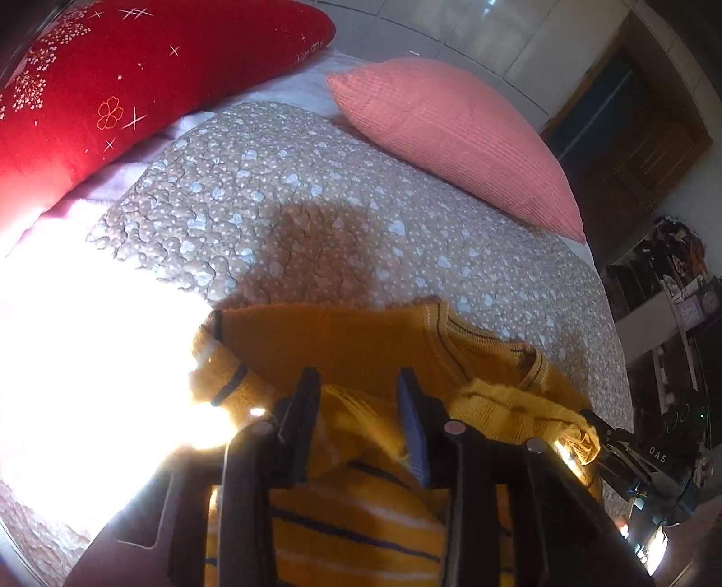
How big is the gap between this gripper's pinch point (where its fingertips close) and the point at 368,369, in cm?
5.3

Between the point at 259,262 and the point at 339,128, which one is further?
the point at 339,128

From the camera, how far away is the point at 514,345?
241 millimetres

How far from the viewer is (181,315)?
0.155m

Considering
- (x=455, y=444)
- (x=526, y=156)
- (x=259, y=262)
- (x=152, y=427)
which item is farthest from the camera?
(x=526, y=156)

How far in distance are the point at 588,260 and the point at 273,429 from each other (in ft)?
2.451

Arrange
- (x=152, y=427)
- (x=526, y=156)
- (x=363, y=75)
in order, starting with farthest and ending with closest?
(x=526, y=156) > (x=363, y=75) > (x=152, y=427)

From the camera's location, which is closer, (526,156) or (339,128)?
(526,156)

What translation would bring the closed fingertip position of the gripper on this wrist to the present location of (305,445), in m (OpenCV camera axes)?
(-0.016, 0.008, -0.055)

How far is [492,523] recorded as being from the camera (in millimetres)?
41

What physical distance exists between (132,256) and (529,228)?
0.548 m

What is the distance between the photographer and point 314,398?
0.093m

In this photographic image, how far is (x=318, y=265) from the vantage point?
8.53 inches

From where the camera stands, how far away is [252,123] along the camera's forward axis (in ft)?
0.883

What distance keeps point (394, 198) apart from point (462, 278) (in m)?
0.113

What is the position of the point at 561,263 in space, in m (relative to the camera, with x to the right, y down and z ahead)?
(0.367, -0.071, 0.402)

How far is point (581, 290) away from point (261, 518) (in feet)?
1.816

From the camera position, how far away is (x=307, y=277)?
0.209 meters

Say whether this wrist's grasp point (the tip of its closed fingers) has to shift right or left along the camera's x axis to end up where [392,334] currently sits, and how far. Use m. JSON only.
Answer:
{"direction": "right", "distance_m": 0.024}

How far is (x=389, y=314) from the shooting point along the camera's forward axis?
0.204m

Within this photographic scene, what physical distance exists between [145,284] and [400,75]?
12.84 inches

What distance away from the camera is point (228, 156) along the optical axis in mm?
231

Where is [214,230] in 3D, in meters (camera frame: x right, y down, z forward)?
(-0.114, -0.057, 0.193)

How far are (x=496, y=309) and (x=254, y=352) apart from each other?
0.232m

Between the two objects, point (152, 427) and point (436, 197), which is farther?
point (436, 197)

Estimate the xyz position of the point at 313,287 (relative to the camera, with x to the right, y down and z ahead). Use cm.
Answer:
(-3.4, -1.2, 20.8)

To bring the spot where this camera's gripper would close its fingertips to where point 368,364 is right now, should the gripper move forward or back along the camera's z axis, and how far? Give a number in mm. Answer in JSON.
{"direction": "forward", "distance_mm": 53}
